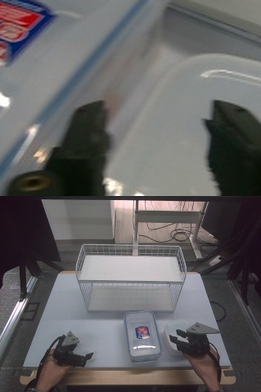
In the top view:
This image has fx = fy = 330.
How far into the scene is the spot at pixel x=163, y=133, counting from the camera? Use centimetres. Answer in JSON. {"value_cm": 21.3}
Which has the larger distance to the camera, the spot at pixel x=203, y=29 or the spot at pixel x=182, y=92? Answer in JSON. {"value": "spot at pixel x=203, y=29"}
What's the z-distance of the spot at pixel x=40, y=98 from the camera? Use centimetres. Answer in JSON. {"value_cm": 15.2}
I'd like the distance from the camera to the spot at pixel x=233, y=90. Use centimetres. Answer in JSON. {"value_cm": 23.1}
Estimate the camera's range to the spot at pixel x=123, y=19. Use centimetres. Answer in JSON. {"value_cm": 18.3}
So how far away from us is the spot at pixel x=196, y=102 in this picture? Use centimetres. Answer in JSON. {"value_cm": 22.6}
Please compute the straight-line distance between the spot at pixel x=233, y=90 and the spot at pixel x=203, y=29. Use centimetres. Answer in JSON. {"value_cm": 6.6}
